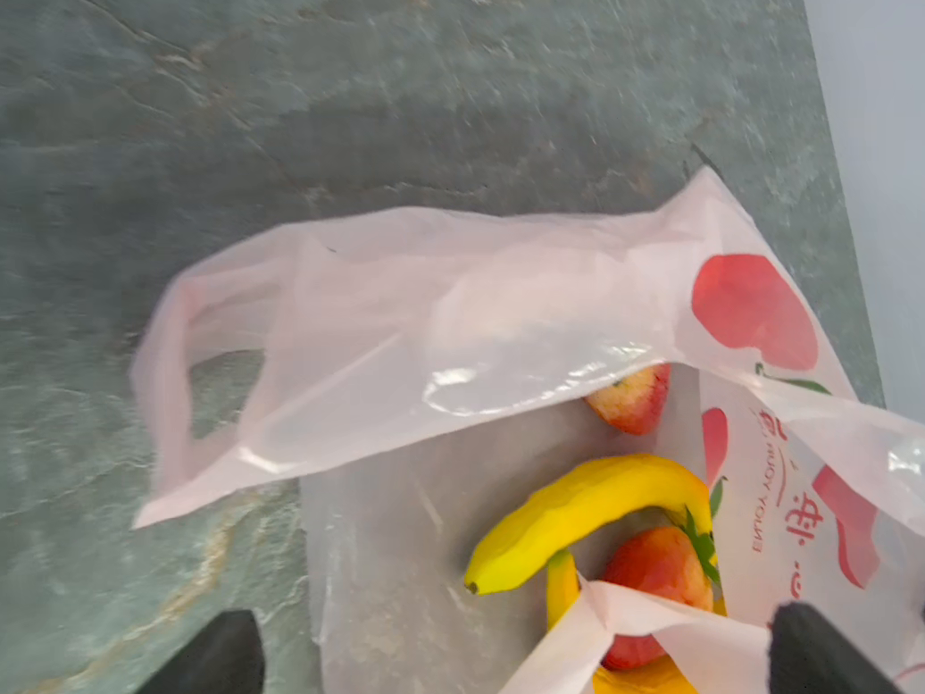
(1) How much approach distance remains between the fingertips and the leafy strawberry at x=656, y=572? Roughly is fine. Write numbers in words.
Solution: Six inches
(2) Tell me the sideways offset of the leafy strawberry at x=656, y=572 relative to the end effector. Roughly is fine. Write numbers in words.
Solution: Three inches to the right
